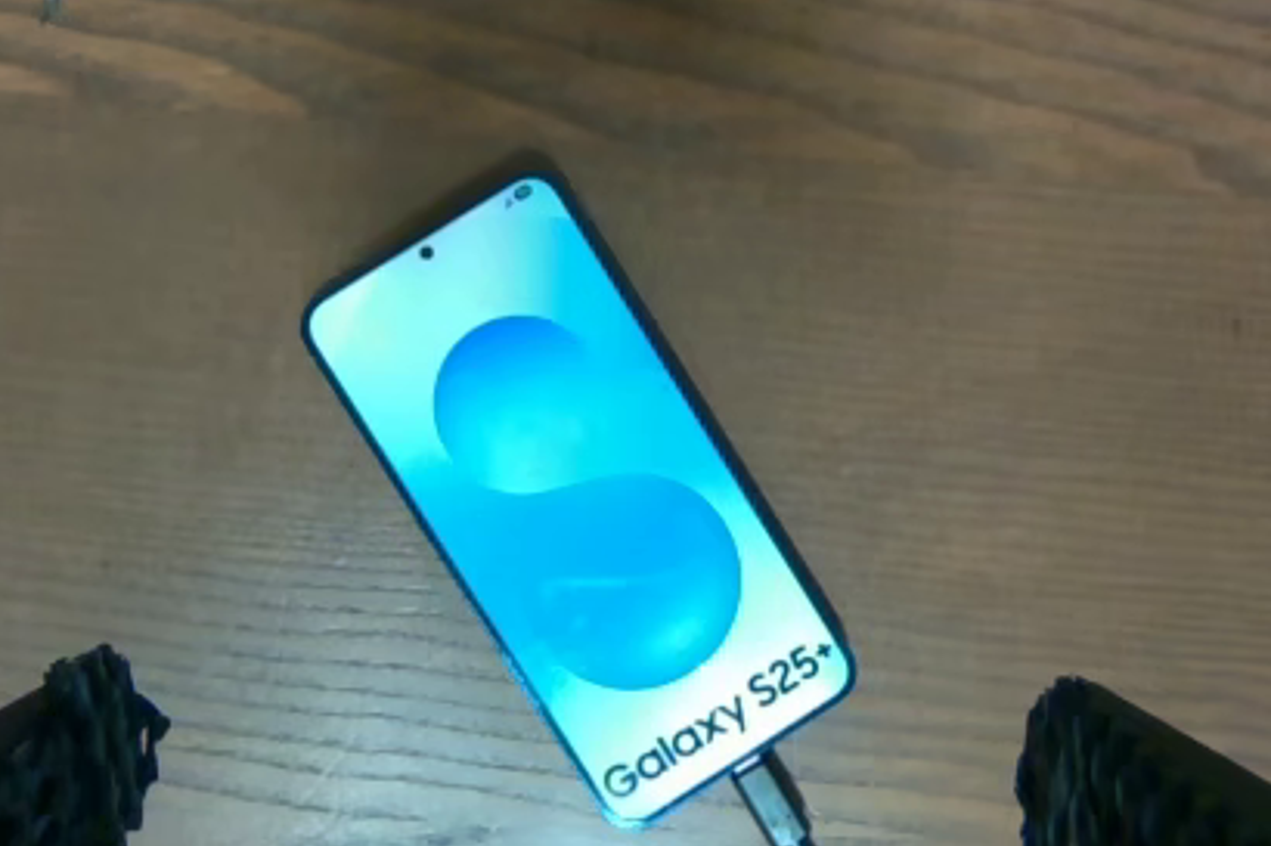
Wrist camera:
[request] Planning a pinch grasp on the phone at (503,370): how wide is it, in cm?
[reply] 7 cm
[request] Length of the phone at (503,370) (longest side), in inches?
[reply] 6 in
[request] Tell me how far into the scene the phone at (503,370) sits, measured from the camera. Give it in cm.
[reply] 25 cm
